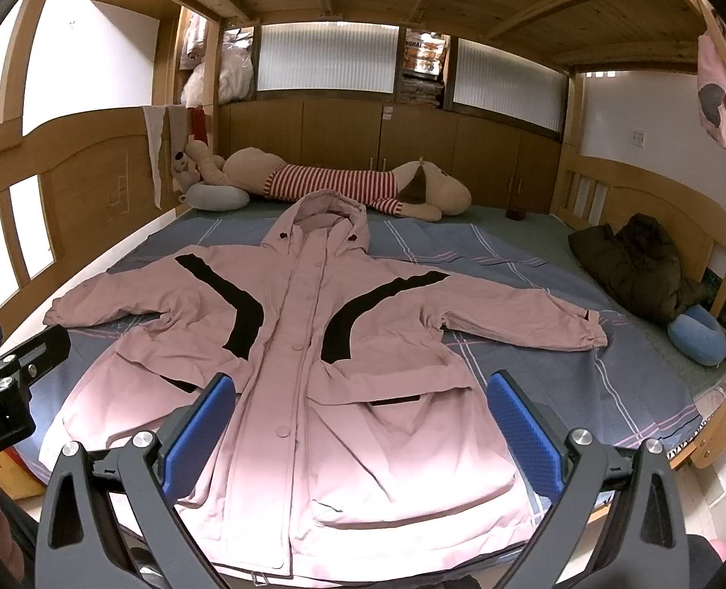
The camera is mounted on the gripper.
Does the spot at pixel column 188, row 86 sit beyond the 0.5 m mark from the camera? yep
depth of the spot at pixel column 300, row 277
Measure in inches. Approximately 24.4 in.
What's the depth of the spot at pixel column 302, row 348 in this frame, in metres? I'd say 0.425 m.
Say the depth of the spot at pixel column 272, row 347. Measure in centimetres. Maybe 42.2 cm.
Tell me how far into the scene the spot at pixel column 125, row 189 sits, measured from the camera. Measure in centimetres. It's 69.1 cm away.
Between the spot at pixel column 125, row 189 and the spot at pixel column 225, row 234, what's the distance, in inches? The distance is about 15.5 in.
